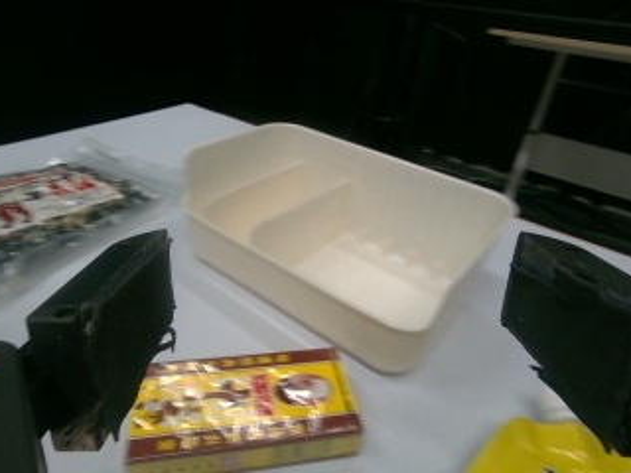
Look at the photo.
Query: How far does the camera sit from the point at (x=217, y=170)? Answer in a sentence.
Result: By my estimate, the point at (x=217, y=170) is 37cm from the camera.
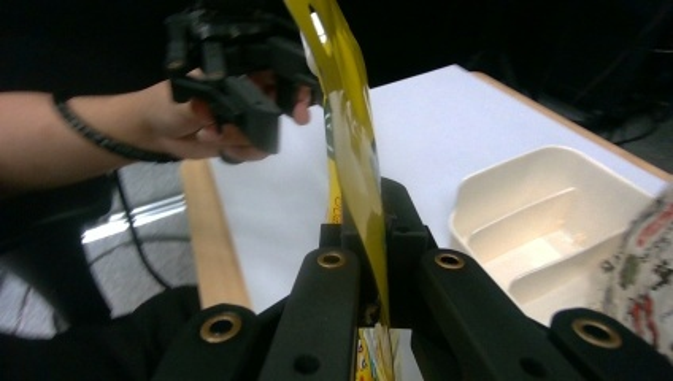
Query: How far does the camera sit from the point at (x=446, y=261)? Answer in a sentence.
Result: By my estimate, the point at (x=446, y=261) is 7cm from the camera.
